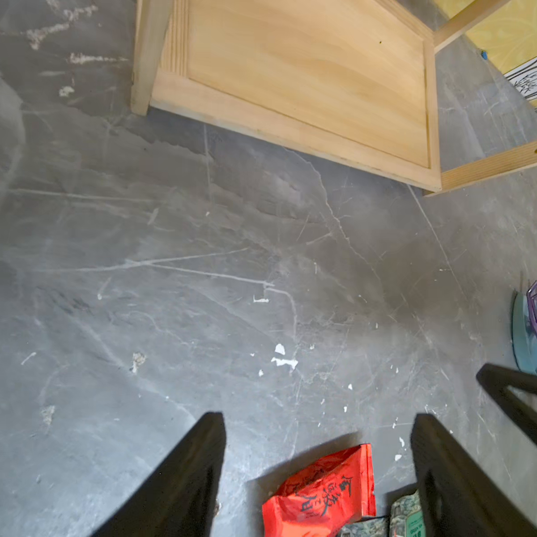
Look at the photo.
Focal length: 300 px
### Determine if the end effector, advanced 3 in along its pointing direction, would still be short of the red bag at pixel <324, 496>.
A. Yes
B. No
B. No

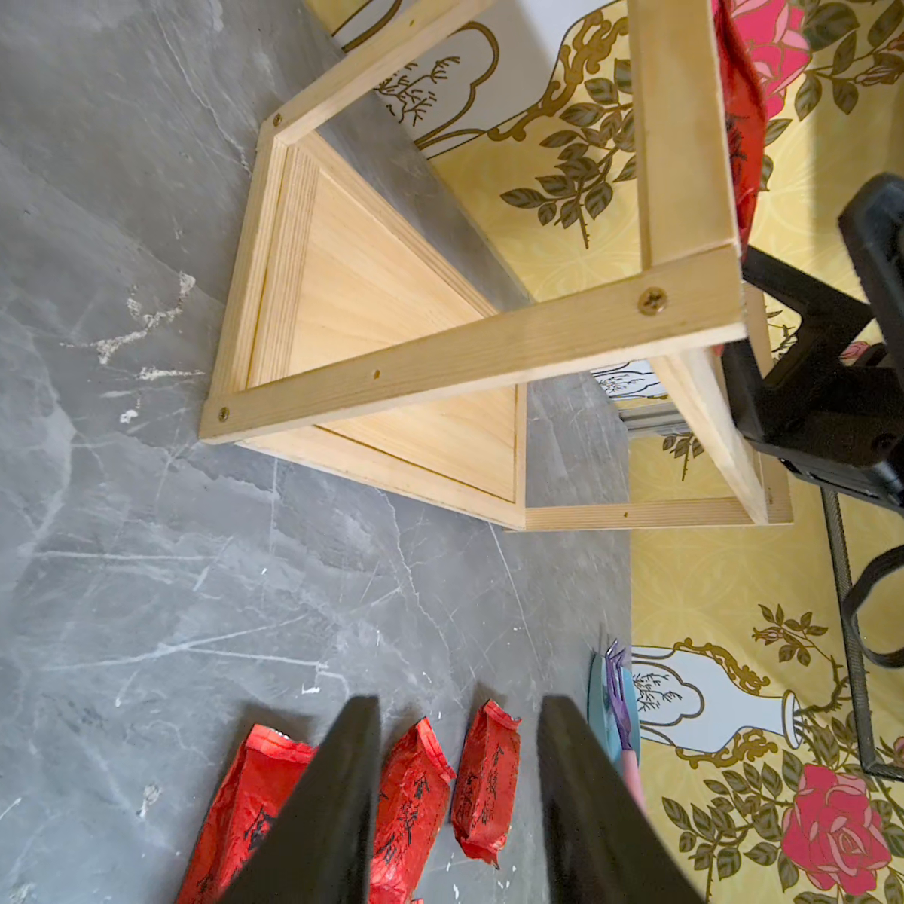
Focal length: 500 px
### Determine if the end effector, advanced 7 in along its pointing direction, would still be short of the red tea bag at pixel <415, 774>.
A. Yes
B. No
B. No

